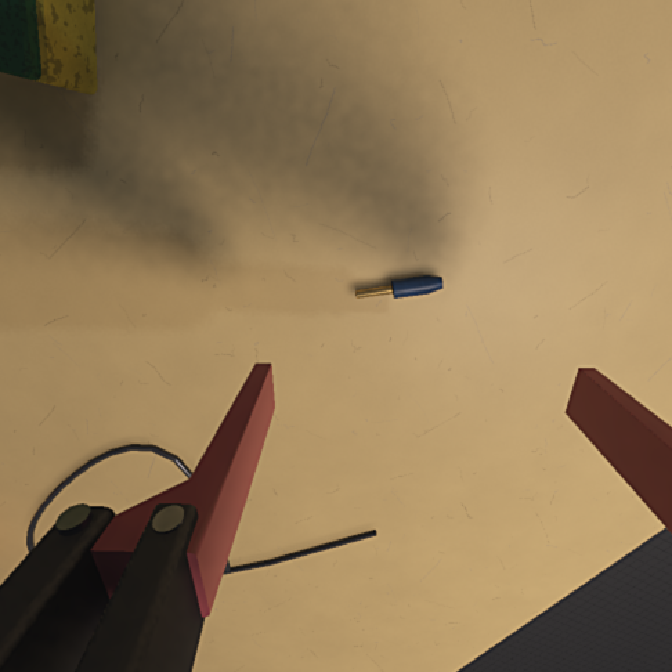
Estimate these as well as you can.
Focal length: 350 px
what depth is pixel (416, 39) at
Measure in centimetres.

12.6 cm

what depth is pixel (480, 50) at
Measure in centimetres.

12.7 cm

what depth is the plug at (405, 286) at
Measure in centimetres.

16.2 cm

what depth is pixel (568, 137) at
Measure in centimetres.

14.0 cm

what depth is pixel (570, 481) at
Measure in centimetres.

22.9 cm

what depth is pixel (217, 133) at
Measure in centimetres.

14.2 cm

